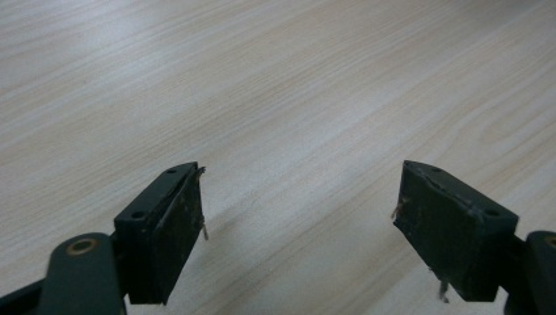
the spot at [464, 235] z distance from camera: 3 inches.
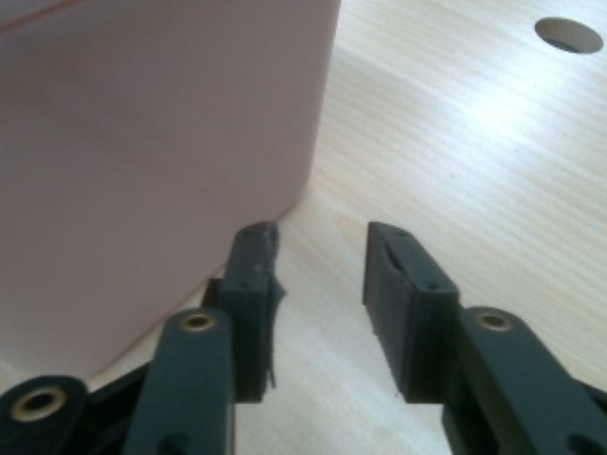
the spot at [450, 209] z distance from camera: 9 inches.
